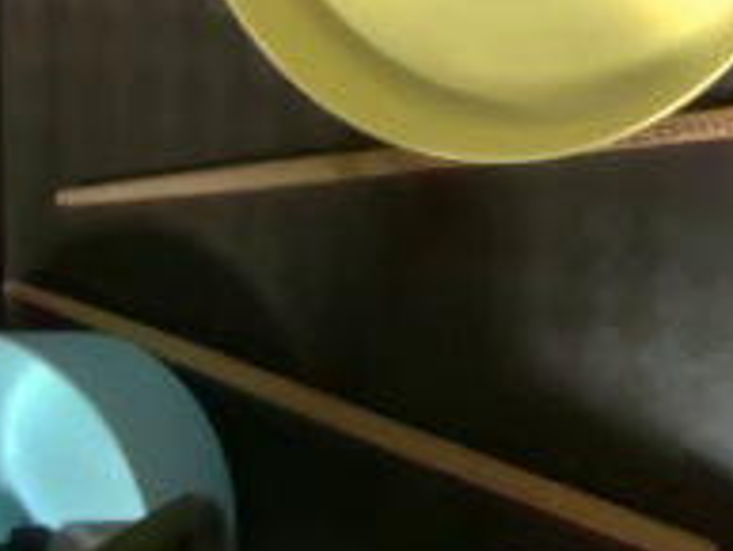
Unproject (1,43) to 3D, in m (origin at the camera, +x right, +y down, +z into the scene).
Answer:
(-0.110, -0.073, 0.415)

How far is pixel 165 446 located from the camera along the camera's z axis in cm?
36.6

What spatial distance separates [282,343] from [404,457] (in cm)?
4.9

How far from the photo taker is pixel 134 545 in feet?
0.317

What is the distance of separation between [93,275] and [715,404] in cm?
20.2

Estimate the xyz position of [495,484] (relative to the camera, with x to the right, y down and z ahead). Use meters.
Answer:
(0.036, 0.057, 0.345)

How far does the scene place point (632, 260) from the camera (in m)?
0.310

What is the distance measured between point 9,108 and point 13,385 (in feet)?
0.281

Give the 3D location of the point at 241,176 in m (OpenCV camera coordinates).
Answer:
(-0.034, -0.029, 0.372)

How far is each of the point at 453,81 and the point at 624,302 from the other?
0.073 meters

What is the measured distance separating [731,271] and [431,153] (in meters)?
0.081

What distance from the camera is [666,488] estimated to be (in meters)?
0.316

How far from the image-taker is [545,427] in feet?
1.093

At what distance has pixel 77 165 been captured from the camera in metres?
0.407

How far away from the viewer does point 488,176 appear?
0.329 meters

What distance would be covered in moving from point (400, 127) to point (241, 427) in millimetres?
115

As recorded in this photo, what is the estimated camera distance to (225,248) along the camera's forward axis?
382mm

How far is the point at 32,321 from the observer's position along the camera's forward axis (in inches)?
16.83
